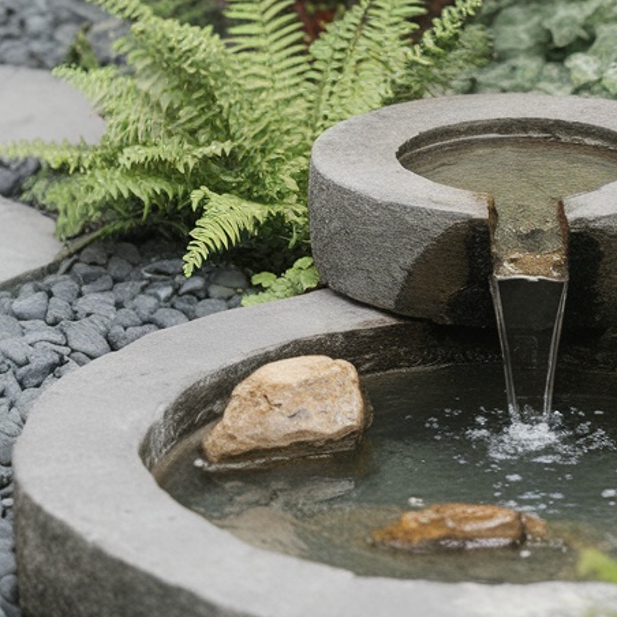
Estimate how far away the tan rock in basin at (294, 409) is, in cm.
344.3
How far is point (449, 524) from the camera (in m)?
3.16
